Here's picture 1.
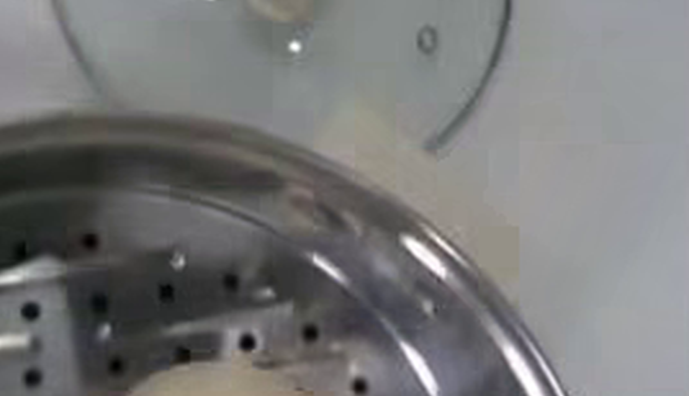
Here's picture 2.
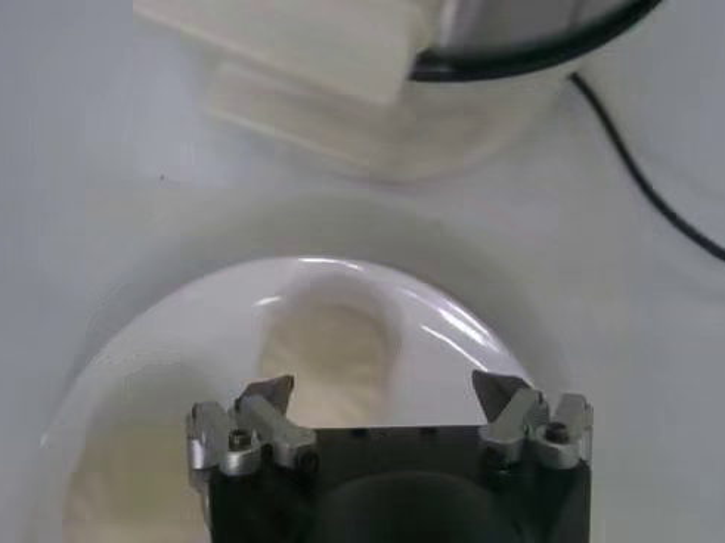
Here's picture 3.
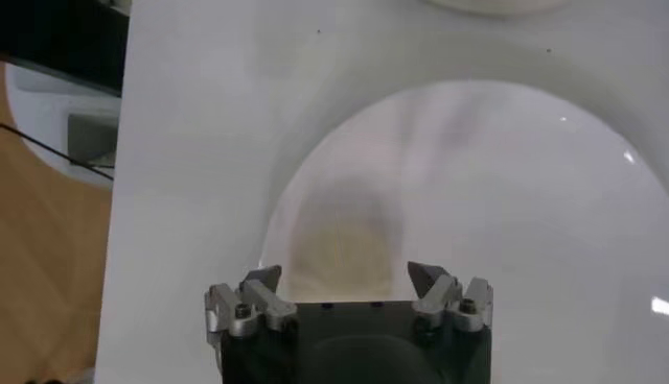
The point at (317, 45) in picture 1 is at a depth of fifty centimetres.
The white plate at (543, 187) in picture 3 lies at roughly twenty-seven centimetres from the camera.
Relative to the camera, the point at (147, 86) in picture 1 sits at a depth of forty-seven centimetres.
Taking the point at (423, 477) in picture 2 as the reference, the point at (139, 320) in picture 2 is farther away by seventeen centimetres.
